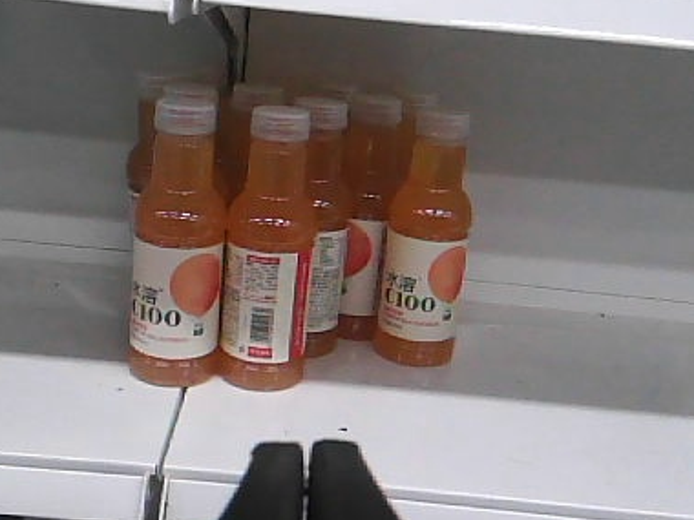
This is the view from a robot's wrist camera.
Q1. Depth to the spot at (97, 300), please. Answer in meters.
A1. 0.771 m

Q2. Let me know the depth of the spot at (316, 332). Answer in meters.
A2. 0.699 m

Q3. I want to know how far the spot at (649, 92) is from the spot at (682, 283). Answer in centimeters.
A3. 18.8 cm

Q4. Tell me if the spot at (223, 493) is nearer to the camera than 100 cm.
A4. yes

